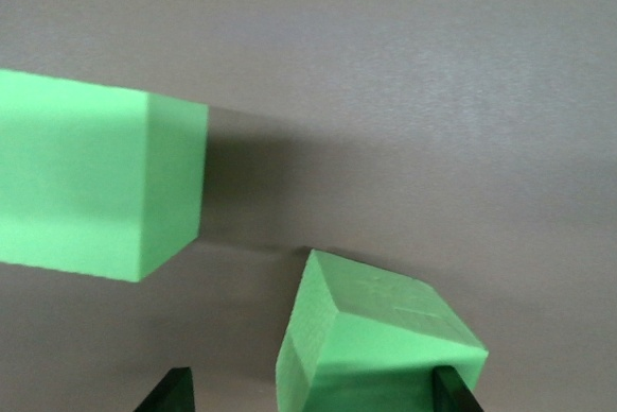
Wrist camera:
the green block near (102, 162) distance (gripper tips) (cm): 10.7
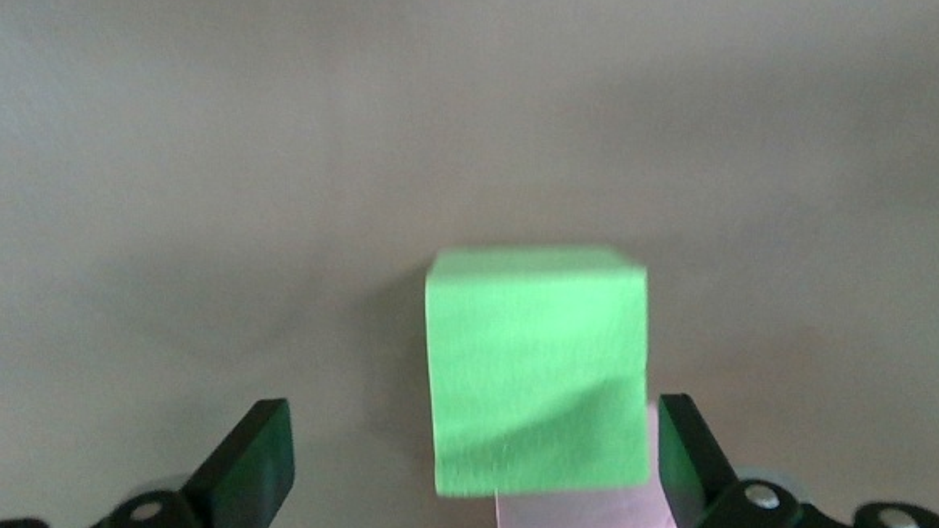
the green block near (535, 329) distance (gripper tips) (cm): 2.5
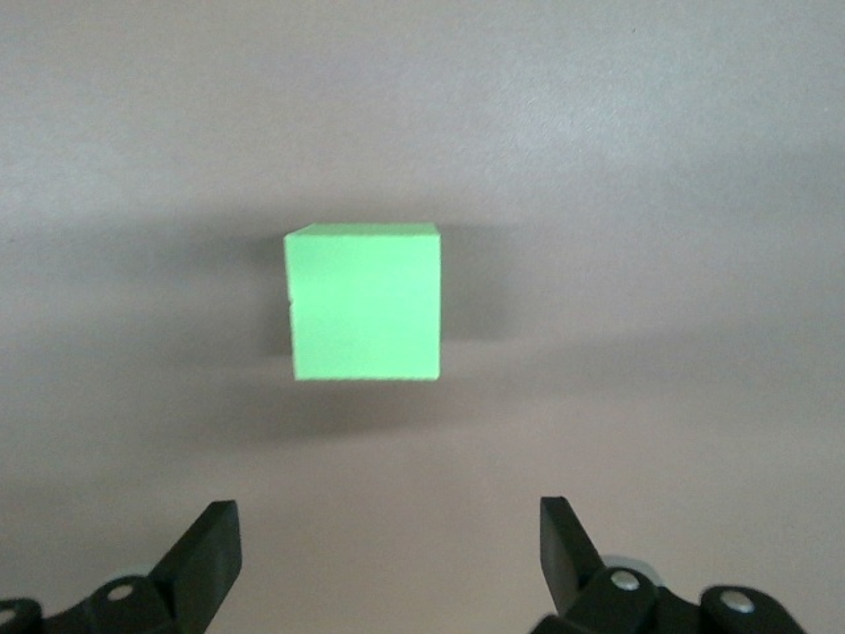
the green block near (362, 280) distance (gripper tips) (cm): 8.7
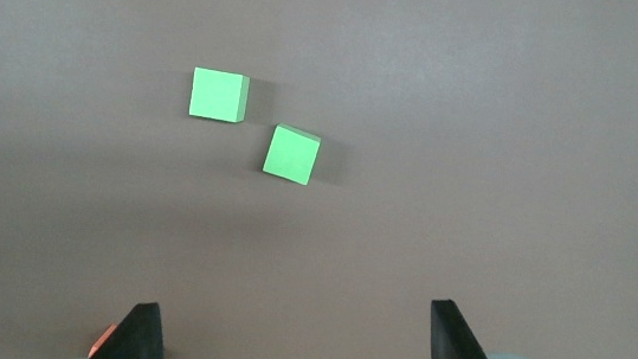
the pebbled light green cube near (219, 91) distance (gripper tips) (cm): 44.7
